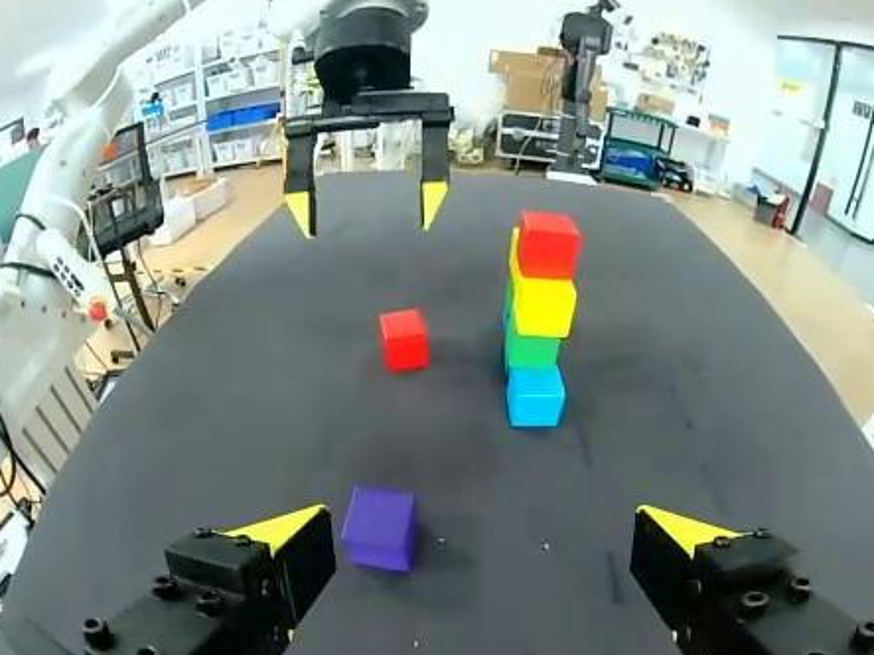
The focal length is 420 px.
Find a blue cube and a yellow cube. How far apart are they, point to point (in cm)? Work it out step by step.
Blue cube: pixel (535, 389), depth ~ 25.2 cm
Yellow cube: pixel (545, 302), depth ~ 23.1 cm
Difference across the image ~ 5.0 cm
Depth difference = 25.2 - 23.1 = 2.1 cm
Total distance = sqrt(difference across the image**2 + depth difference**2) = sqrt(5.0**2 + 2.1**2) = 5.4 cm
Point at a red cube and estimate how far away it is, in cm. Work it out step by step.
Position in the image: (403, 330)
Opposite edges: (402, 312), (409, 369)
Apparent span = sqrt((409 - 402)**2 + (369 - 312)**2) = 57 px
Real span ~ 4.1 cm
Depth = focal length * real span / apparent span = 420 * 4.1 / 57 = 30.2 cm
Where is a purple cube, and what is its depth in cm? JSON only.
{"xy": [377, 533], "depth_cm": 17.0}
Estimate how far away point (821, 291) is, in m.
2.55
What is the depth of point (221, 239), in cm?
216.9
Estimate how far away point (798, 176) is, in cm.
348.4
